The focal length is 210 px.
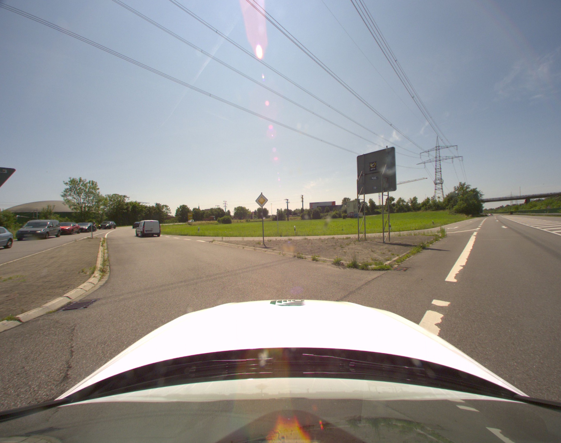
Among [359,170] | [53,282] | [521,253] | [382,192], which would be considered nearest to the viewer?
[53,282]

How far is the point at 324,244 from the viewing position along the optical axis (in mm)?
11333

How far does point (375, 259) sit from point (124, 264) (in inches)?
356

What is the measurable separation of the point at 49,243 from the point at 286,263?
20.2m

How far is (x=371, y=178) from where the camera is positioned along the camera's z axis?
13.1m

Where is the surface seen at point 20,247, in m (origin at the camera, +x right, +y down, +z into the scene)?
(-17.91, 1.81, 14.22)

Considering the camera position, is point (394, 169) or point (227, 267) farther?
point (394, 169)

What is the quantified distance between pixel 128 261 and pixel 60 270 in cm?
192

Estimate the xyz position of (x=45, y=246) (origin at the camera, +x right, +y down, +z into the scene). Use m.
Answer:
(-17.00, 1.80, 14.93)

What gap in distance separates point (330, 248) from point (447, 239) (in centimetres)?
845

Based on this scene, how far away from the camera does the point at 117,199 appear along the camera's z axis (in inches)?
2209

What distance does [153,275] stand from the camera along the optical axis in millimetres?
6273

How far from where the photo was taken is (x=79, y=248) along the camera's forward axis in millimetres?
12283

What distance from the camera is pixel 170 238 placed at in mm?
20117

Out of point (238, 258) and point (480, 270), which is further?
point (238, 258)

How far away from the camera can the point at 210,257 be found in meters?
9.20

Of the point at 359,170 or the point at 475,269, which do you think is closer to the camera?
the point at 475,269

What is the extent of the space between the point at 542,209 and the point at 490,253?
82093 millimetres

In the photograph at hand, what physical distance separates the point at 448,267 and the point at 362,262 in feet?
7.68

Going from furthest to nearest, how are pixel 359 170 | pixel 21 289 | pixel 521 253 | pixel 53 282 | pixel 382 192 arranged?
pixel 359 170 → pixel 382 192 → pixel 521 253 → pixel 53 282 → pixel 21 289

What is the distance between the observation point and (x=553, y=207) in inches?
2111

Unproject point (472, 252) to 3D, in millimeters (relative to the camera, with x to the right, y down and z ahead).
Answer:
(7353, 1263, 8221)

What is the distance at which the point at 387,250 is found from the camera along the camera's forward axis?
9009 mm
